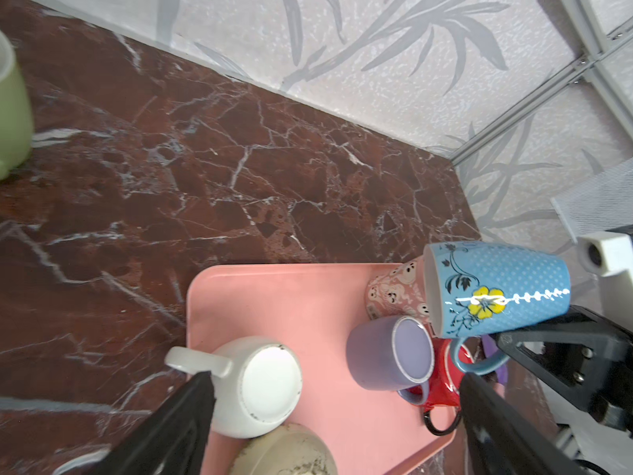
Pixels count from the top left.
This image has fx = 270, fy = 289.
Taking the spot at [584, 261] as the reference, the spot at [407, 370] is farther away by 83 mm.
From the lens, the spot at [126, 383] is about 256 mm away.
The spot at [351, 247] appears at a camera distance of 459 mm.
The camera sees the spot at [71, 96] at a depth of 329 mm.
